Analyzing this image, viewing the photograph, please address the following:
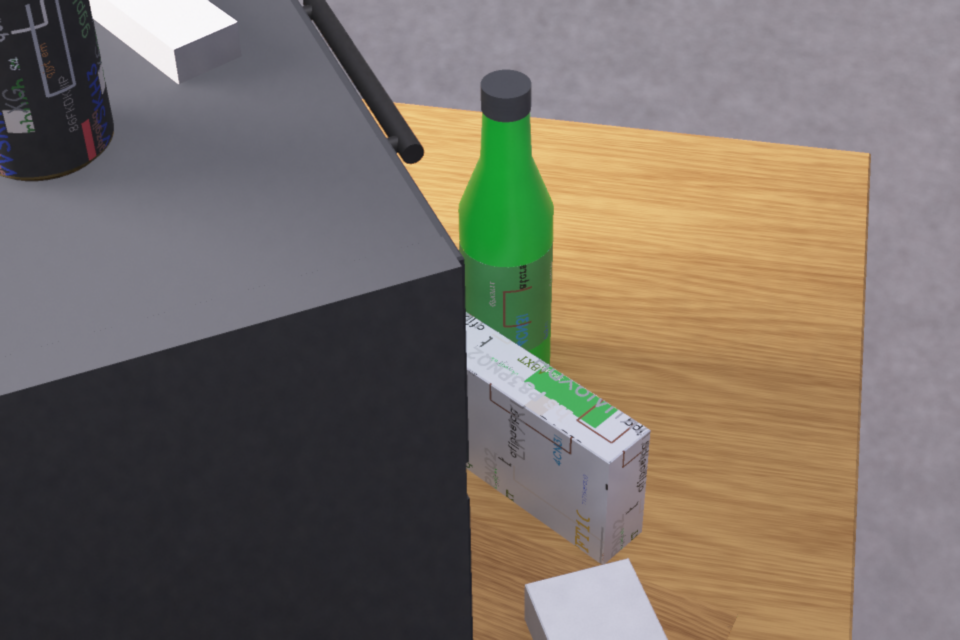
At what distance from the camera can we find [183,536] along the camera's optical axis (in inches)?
23.33

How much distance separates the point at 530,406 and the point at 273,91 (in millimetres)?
365

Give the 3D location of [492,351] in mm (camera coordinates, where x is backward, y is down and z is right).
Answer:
(-996, 19, 8)

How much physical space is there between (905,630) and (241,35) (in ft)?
4.29

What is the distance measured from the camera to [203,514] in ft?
1.93

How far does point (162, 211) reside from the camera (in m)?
0.59

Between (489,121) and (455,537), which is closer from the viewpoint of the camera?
(455,537)

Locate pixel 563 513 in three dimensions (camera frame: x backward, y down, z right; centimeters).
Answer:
(-99.1, 11.7, 5.0)

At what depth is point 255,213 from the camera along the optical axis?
586mm

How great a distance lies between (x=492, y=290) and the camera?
1034mm

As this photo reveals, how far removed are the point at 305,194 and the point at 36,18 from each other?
111mm

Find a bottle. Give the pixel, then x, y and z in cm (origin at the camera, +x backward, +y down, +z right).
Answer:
(508, 221), at (-100.0, -6.0, 1.7)

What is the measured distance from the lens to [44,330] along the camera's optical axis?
0.54m

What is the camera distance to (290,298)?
551mm

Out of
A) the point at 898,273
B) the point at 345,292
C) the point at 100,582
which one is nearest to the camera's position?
the point at 345,292

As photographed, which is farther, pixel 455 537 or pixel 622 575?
pixel 622 575

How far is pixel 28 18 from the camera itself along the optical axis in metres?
0.55

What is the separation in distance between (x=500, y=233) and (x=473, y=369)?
86mm
